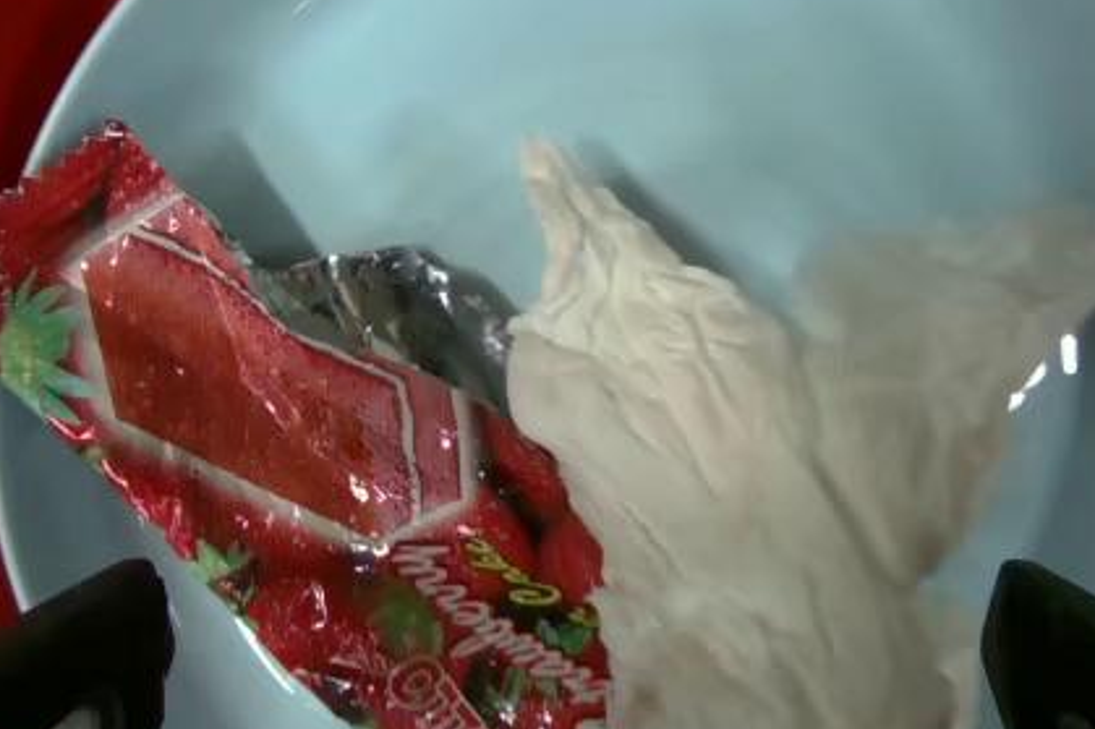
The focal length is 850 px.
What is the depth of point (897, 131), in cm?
13.2
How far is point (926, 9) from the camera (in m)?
0.123
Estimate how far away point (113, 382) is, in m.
0.109
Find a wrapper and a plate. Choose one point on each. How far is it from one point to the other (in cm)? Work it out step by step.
Wrapper: at (348, 495), depth ≈ 11.9 cm
Plate: at (829, 30), depth ≈ 12.7 cm
Gap in the image plane ≈ 9.7 cm
Depth gap = 12.7 − 11.9 = 0.8 cm
Straight-line distance = √(gap in the image plane² + depth gap²) = √(9.7² + 0.8²) = 9.7 cm
